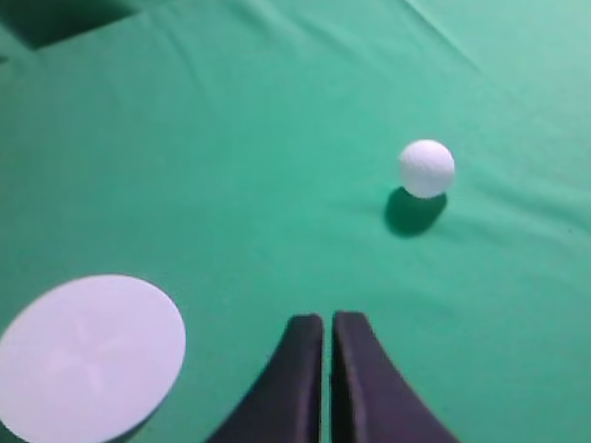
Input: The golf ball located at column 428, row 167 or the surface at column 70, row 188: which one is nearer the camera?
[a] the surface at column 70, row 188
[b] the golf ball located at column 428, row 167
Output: [b] the golf ball located at column 428, row 167
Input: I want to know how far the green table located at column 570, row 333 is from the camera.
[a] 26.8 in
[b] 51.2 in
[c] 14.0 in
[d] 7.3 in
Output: [c] 14.0 in
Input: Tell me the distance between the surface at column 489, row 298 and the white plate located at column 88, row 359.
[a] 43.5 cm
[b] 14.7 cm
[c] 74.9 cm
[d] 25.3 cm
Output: [d] 25.3 cm
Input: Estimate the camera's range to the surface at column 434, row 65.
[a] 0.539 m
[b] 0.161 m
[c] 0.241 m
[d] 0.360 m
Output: [a] 0.539 m
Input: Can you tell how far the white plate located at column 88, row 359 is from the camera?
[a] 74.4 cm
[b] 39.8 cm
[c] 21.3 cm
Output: [b] 39.8 cm
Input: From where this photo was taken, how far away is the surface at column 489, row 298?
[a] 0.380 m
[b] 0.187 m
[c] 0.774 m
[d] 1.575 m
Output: [a] 0.380 m
